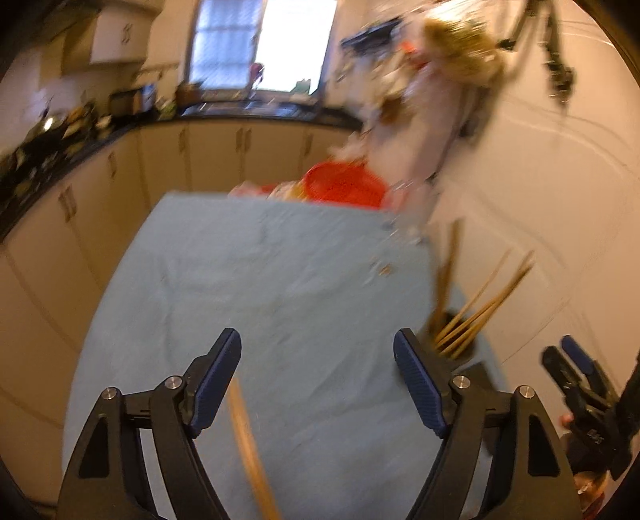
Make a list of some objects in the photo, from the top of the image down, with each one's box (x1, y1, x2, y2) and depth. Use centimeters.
- beige kitchen cabinet: [187, 122, 244, 192], 128.4 cm
- beige kitchen cabinet: [243, 122, 304, 185], 136.5 cm
- beige kitchen cabinet: [140, 123, 189, 207], 120.5 cm
- beige kitchen cabinet: [301, 126, 352, 176], 135.2 cm
- beige kitchen cabinet: [107, 132, 150, 246], 117.5 cm
- clear plastic bag: [328, 132, 367, 163], 119.9 cm
- red plastic basket: [302, 162, 388, 209], 103.6 cm
- wooden chopstick: [227, 377, 282, 520], 19.2 cm

